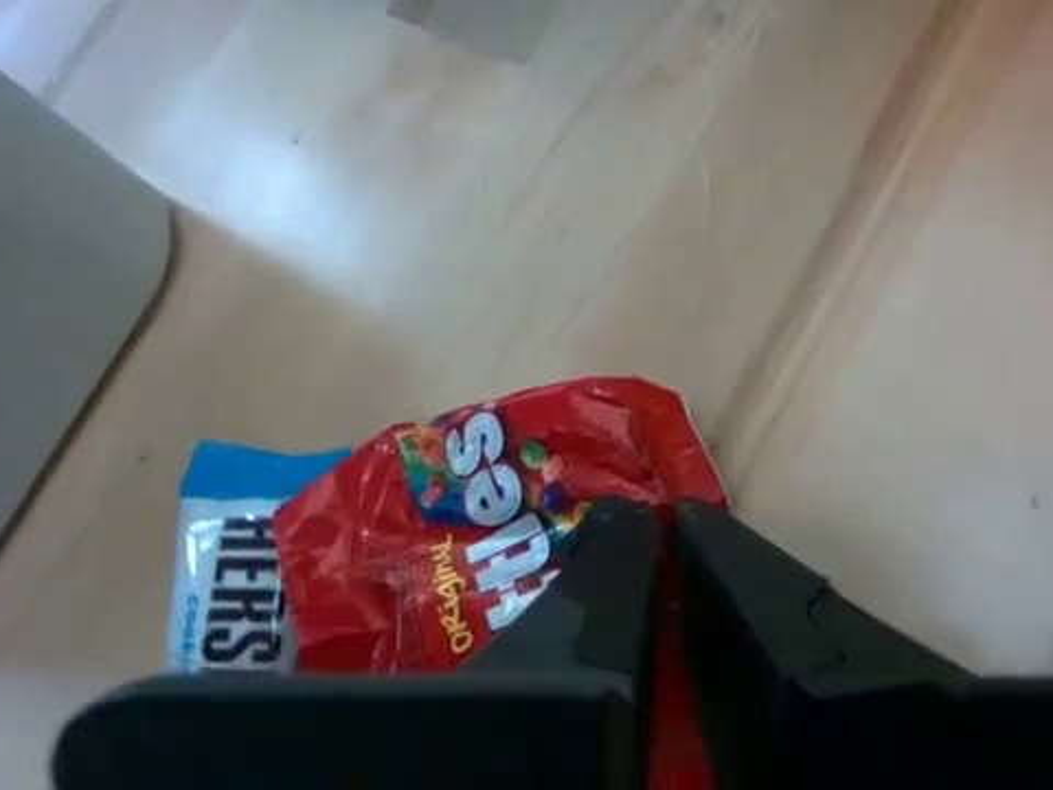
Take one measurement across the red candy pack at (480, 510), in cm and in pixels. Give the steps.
True size ~ 6.8 cm
Edges: (296, 625), (671, 393)
Size in pixels = sqrt((671 - 296)**2 + (625 - 393)**2) = 441 px
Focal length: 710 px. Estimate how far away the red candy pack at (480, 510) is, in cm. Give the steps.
Distance = focal length * true size / size in pixels = 710 * 6.8 / 441 = 10.9 cm
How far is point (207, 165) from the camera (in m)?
0.163
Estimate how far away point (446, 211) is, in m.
0.141
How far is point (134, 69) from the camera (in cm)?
17.8
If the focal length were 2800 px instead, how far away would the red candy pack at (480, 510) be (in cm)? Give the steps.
Distance = focal length * true size / size in pixels = 2800 * 6.8 / 441 = 43.2 cm
